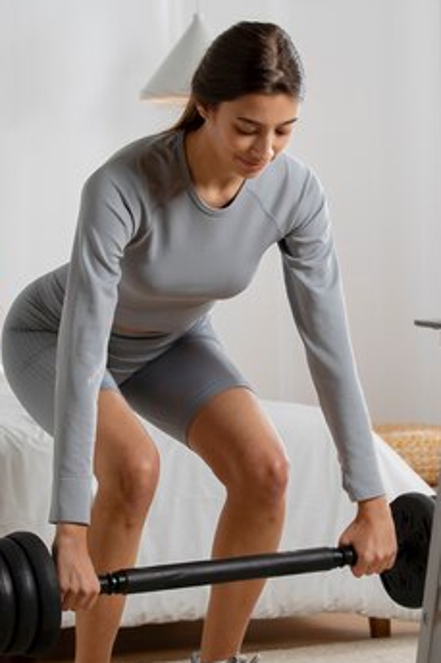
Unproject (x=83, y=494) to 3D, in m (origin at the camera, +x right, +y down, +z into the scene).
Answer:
(-0.20, 0.24, 2.68)

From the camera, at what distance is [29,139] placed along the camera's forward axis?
19.6 feet

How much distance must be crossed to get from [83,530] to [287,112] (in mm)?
705

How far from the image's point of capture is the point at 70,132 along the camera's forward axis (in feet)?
19.8

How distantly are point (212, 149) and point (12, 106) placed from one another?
3.11 m

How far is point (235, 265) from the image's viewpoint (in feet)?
9.93

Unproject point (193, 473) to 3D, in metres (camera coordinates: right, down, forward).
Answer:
(-0.06, 0.30, 3.81)

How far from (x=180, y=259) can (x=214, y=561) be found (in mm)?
558

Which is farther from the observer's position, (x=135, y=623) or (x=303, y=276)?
(x=135, y=623)

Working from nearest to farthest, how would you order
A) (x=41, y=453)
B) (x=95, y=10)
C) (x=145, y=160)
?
(x=145, y=160)
(x=41, y=453)
(x=95, y=10)

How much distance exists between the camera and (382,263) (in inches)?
258

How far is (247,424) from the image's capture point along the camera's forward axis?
3157 mm

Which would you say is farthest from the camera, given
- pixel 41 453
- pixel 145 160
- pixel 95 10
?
pixel 95 10

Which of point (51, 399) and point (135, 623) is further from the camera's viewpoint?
point (135, 623)

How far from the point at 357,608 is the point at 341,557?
118 cm

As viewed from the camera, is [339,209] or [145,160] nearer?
[145,160]

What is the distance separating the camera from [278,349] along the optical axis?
642 cm

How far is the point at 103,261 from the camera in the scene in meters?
2.84

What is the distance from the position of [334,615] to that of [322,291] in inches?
61.2

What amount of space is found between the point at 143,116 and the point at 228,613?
309 centimetres

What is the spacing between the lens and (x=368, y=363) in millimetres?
6537

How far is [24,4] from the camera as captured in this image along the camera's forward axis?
5.95 meters

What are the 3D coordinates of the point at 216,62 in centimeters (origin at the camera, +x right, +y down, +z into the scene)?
(-1, -42, 282)
